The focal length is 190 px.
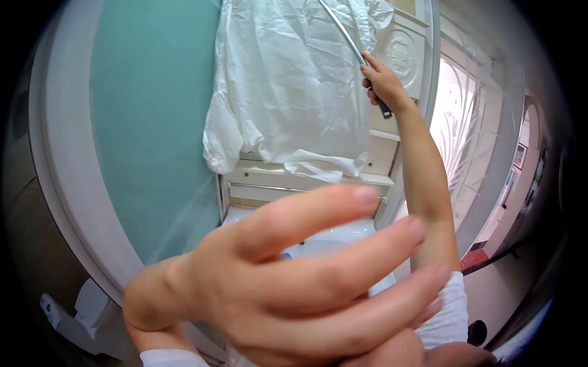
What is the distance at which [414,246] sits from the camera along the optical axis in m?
0.060

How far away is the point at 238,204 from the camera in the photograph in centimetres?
99.4

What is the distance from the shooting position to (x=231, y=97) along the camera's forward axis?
597 millimetres

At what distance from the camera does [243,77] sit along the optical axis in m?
0.601

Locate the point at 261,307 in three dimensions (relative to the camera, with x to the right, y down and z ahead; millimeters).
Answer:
(-9, 43, 54)

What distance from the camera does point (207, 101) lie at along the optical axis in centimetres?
55.8

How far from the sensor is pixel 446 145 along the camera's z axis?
1.678 ft

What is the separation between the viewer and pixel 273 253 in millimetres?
62

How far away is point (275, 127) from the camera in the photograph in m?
0.683

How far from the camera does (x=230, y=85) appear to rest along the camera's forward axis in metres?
0.573
